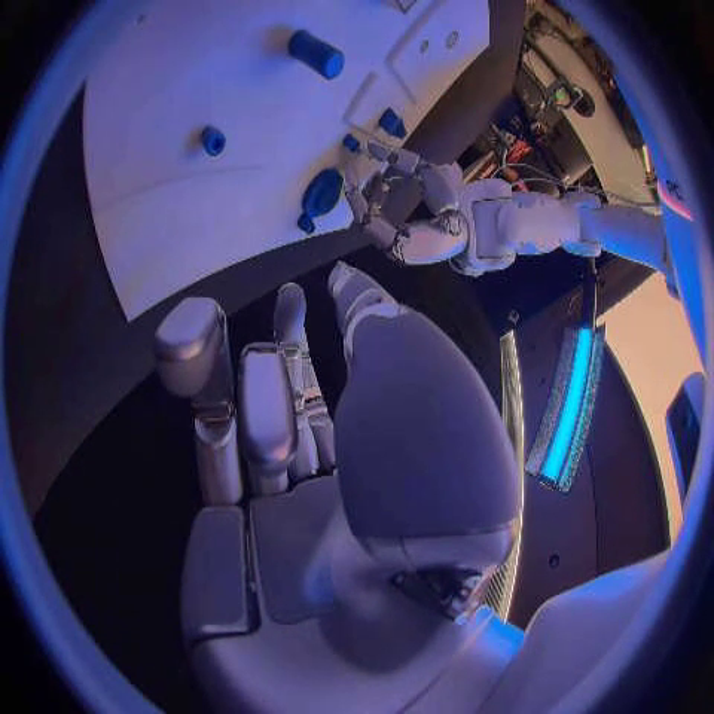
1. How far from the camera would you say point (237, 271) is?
230 mm.
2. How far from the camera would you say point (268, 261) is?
276 mm.
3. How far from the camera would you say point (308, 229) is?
260 mm.
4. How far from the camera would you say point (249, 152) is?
118 mm.
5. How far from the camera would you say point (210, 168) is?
102 mm.
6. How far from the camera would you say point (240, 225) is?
176 mm.
